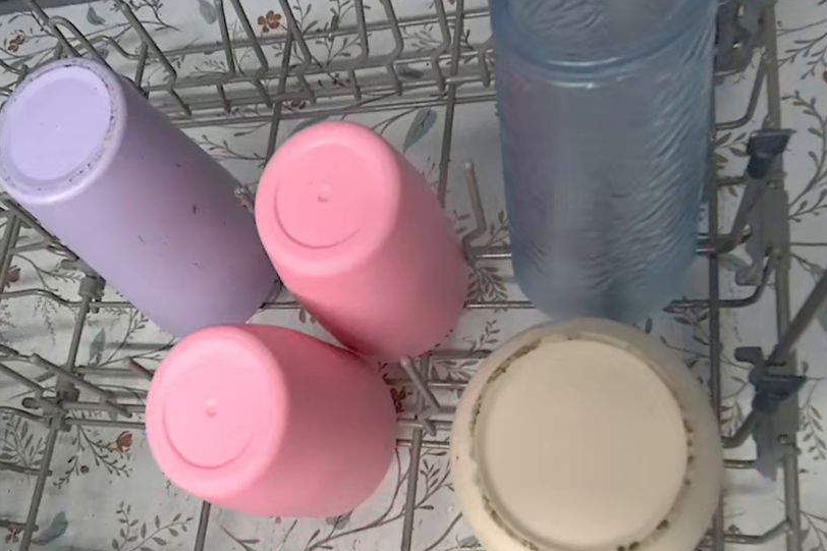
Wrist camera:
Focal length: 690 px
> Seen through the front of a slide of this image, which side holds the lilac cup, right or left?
left
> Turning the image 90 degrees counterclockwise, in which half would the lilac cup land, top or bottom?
bottom
